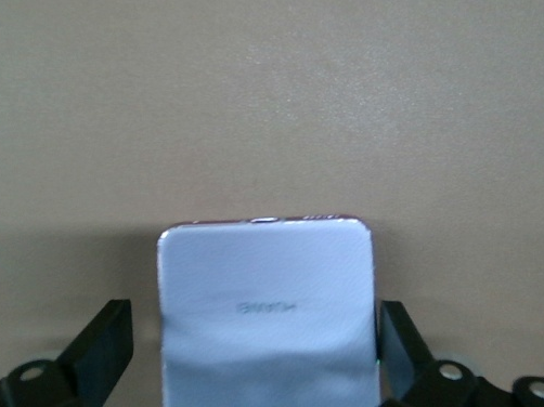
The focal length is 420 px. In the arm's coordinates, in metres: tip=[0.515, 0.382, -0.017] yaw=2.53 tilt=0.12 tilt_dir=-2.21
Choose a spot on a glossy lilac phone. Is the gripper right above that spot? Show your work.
Glossy lilac phone: pixel (269, 311)
Where the gripper would land: (255, 310)
Gap right in the picture ≈ 0.006 m
Gap up in the picture ≈ 0.008 m
Picture right, in the arm's axes = (cos(yaw), sin(yaw)) = (cos(2.53), sin(2.53)) = (-0.819, 0.574)
Picture up, in the arm's axes = (-sin(yaw), cos(yaw)) = (-0.574, -0.819)
Move = gap right × picture right + gap up × picture up = 0.006 × (-0.819, 0.574) + 0.008 × (-0.574, -0.819) = (-0.010, -0.003) m
Goal = tip + move = (0.515, 0.382) + (-0.010, -0.003) = (0.505, 0.379) m
Length of the move = √((-0.010)² + (-0.003)²) = 0.010 m
Lined up (within 0.02 m)? 0.010 < 0.02, so yes
